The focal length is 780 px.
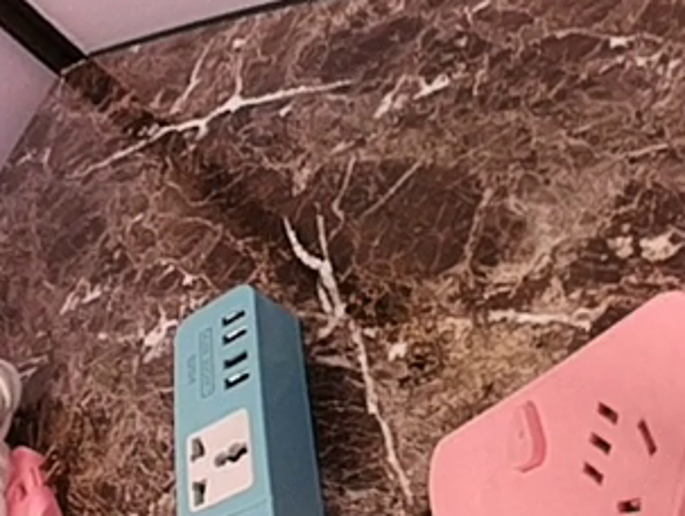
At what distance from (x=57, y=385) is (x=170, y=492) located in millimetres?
145

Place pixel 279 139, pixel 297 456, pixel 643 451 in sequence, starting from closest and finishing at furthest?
1. pixel 643 451
2. pixel 297 456
3. pixel 279 139

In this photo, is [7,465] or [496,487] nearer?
[496,487]

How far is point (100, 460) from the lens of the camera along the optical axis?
1.270 feet

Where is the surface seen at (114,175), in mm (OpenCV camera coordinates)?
(-165, -58, 542)

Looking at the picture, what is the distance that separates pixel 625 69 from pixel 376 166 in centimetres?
12.5

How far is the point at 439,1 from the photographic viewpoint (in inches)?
16.22

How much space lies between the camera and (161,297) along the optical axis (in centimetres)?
42.5

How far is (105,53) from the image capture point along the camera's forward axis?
722mm

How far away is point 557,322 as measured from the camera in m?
0.266

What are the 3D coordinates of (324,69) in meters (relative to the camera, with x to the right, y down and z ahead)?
(-0.012, -0.109, 0.443)

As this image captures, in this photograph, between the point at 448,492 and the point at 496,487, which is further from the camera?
the point at 448,492

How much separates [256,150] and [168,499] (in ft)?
0.656

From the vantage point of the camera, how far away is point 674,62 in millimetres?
292

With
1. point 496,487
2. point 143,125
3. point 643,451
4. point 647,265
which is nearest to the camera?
point 643,451

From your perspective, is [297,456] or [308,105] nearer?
[297,456]

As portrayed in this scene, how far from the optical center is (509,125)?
0.330 meters

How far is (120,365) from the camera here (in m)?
0.417

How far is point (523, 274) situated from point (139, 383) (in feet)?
0.715

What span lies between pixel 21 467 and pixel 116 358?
0.084 m

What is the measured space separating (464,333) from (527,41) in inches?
6.01

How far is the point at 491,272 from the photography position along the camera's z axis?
0.295m

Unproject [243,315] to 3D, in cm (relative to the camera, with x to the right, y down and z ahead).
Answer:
(-4.2, 2.4, 32.2)
